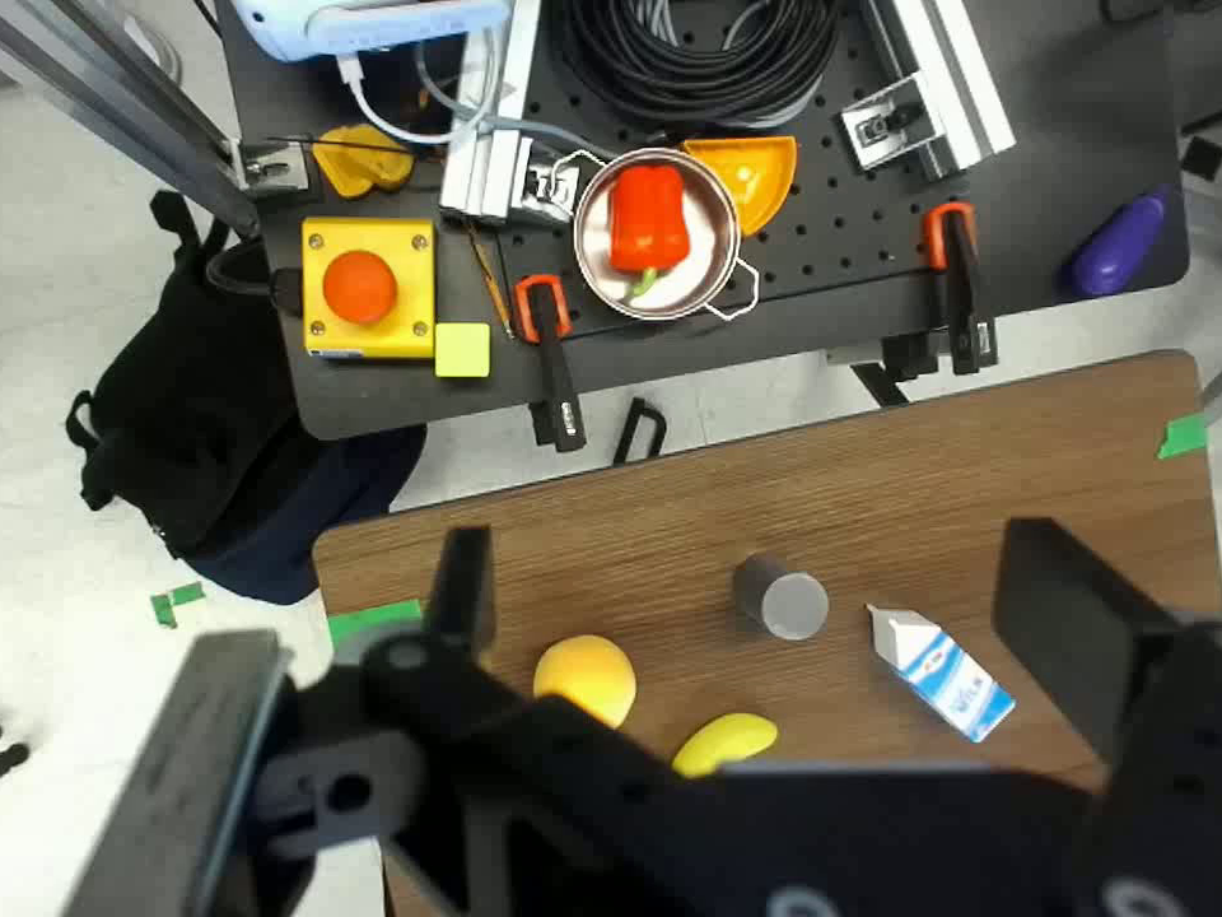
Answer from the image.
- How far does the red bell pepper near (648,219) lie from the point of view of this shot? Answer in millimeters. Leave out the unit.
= 554
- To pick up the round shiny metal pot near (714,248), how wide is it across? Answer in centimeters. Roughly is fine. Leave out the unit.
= 10
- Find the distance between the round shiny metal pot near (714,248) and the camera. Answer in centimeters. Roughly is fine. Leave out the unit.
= 58
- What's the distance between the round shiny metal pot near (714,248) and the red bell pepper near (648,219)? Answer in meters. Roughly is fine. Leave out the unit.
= 0.05
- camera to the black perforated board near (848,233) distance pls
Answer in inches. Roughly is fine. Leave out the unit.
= 24
